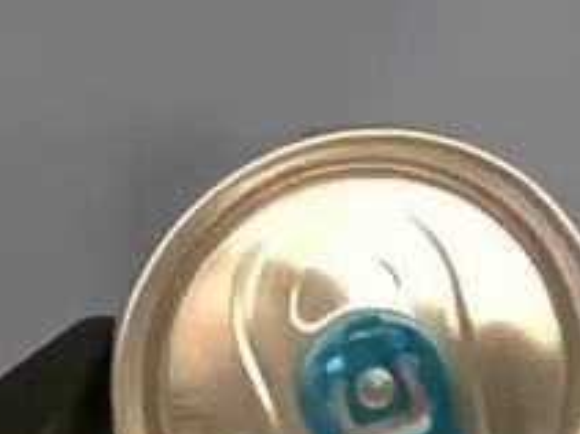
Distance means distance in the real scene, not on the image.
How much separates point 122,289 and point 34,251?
2.5 centimetres

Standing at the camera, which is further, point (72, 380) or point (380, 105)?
point (380, 105)

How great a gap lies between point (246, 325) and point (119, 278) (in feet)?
0.491

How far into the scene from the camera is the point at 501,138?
10.55 inches

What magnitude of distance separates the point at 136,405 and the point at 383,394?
0.082 feet

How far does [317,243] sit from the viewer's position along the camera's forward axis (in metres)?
0.093

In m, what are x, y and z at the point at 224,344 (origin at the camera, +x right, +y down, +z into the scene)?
(-0.007, 0.013, 0.092)

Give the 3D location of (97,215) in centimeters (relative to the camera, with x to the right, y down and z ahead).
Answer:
(-5.1, 0.0, 23.5)

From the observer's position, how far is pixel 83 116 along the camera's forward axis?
235 mm

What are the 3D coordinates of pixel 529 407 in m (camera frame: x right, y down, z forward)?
(0.024, 0.020, 0.092)

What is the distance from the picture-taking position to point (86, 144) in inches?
9.24

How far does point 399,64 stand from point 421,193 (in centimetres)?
17.1

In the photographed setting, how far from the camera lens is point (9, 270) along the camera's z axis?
228 mm

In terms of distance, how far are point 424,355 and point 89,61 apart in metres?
0.169

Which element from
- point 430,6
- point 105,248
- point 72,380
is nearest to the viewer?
point 72,380

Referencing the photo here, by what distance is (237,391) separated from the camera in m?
0.091

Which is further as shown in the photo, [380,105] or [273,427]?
[380,105]

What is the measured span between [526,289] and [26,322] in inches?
6.50

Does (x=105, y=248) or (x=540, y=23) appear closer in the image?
(x=105, y=248)

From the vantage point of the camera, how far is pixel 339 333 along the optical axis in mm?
91

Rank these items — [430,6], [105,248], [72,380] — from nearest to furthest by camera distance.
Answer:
[72,380] → [105,248] → [430,6]

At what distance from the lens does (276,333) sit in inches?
3.61

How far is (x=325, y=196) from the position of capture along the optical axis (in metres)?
0.095
